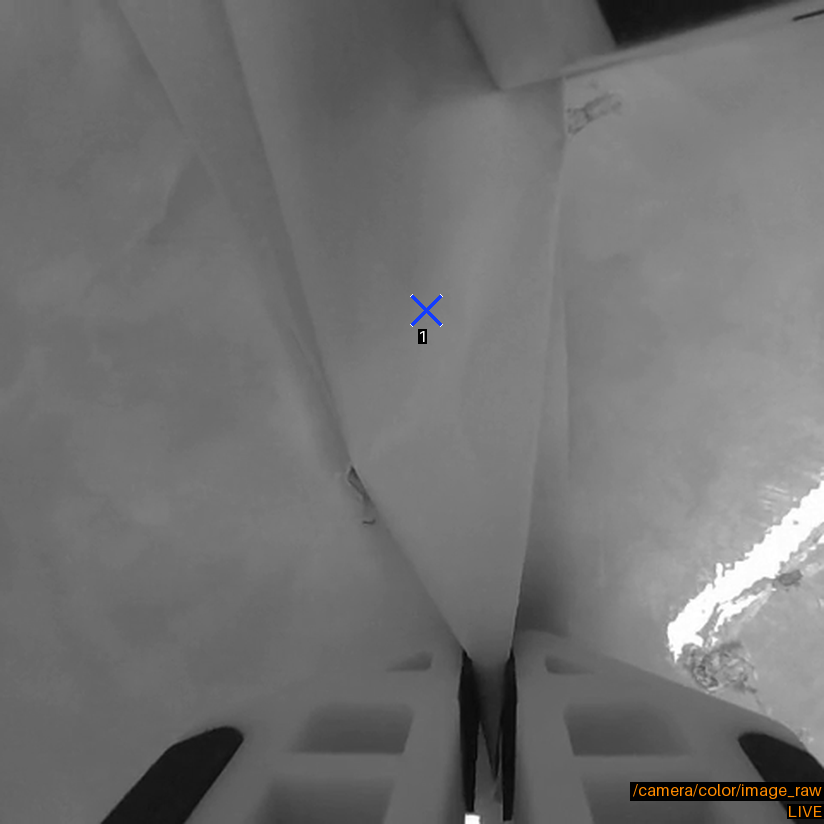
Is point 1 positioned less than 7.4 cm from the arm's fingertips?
Yes

